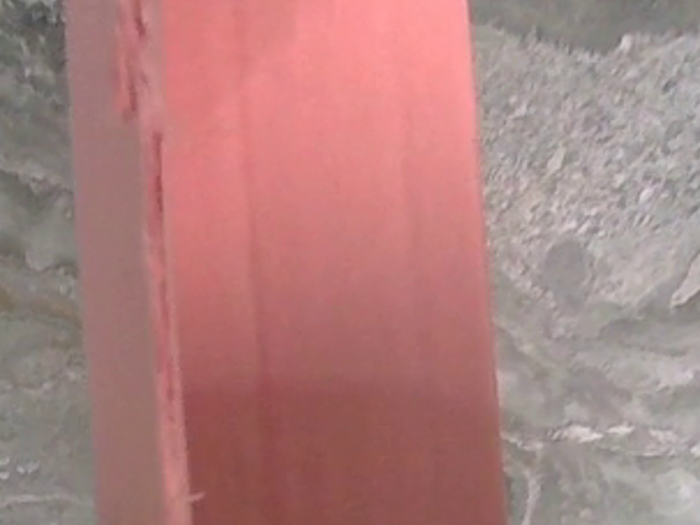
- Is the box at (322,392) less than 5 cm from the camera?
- Nope
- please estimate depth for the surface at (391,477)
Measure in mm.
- The camera is 90 mm from the surface at (391,477).
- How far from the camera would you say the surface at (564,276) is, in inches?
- Roughly 8 in from the viewpoint.
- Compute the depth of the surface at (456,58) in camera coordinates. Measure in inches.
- I'd estimate 4 in.
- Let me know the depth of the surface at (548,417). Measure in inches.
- Depth: 8 in.
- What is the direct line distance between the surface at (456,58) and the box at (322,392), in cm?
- ~4 cm
